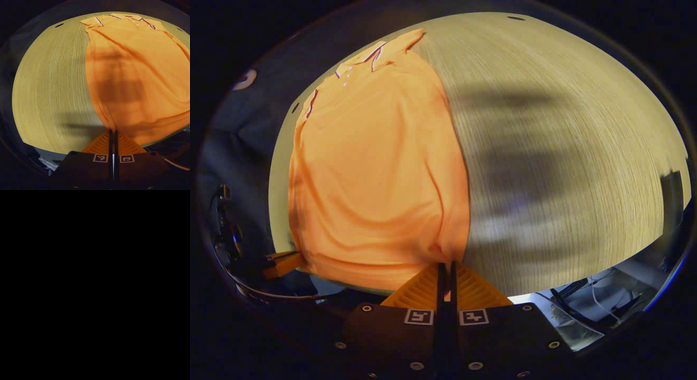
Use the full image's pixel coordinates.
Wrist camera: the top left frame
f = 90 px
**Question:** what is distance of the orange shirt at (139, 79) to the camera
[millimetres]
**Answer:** 141 millimetres

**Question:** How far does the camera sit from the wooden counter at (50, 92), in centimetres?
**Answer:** 16.4 centimetres

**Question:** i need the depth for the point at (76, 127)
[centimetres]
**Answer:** 14.4 centimetres

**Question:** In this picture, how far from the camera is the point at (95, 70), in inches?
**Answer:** 6.2 inches

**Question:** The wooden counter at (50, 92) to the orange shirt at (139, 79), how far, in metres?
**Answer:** 0.185 metres

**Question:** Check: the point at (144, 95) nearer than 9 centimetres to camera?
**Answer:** no

